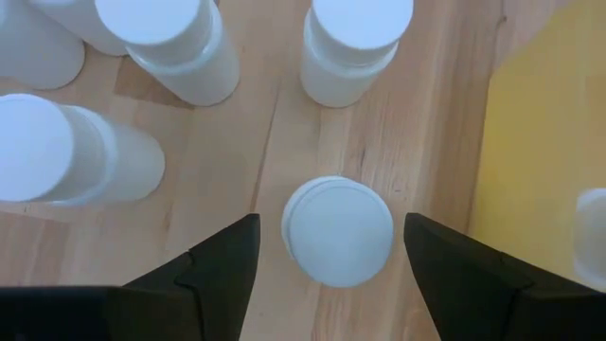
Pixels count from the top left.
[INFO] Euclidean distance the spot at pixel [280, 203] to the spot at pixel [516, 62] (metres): 0.143
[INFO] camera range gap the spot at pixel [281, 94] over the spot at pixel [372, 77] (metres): 0.041
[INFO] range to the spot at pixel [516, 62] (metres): 0.156
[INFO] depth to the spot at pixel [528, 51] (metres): 0.145
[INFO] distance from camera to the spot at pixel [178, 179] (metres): 0.170
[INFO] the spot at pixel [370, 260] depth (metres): 0.102
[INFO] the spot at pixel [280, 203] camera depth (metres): 0.172
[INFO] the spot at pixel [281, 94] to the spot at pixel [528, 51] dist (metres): 0.125
